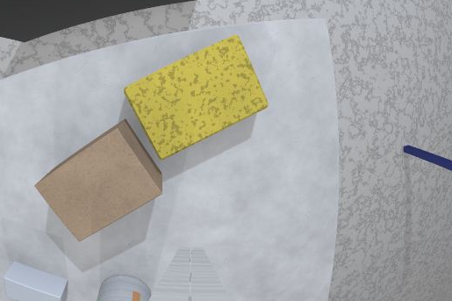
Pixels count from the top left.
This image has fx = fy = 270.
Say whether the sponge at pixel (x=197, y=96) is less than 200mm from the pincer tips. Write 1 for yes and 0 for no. 1
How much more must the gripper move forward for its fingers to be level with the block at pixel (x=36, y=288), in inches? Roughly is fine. 3in from the fingertips.
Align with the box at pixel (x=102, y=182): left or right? Easy: left.
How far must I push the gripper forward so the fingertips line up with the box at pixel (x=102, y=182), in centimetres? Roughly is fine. Roughly 8cm.
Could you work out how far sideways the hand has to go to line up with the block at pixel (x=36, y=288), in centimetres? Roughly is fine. 19cm left to line up with the block at pixel (x=36, y=288).
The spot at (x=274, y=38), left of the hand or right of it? The spot at (x=274, y=38)? right.
